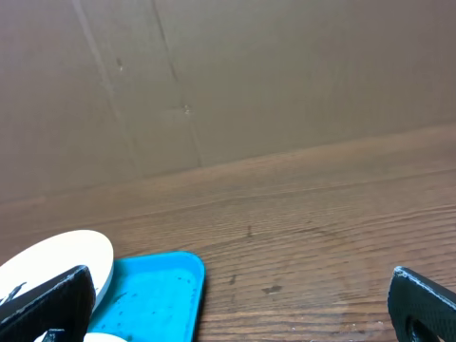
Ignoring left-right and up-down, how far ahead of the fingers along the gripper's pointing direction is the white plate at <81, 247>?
Estimated 0.264 meters.
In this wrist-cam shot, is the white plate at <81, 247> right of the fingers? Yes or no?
no
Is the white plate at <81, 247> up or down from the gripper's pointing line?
It's down.
